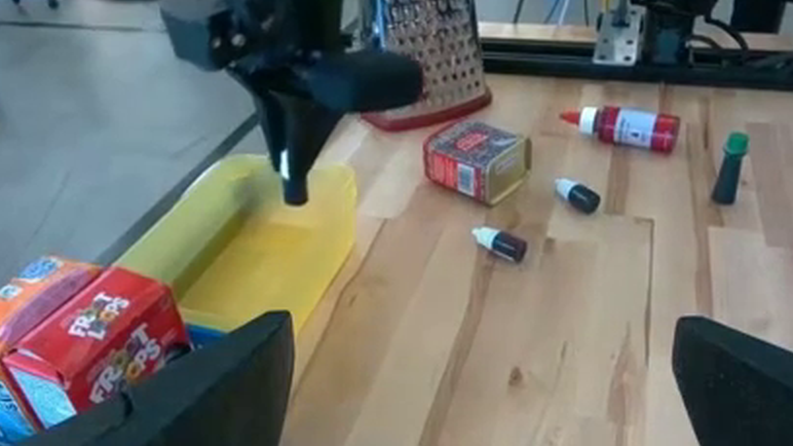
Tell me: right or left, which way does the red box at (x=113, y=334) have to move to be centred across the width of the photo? right
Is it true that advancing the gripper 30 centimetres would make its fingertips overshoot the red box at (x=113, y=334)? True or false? true
